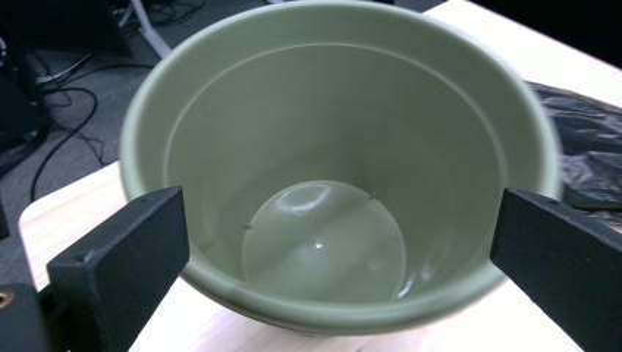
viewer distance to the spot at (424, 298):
4.3 inches
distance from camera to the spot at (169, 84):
7.3 inches
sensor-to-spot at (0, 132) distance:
45.8 inches
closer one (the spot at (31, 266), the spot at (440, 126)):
the spot at (440, 126)
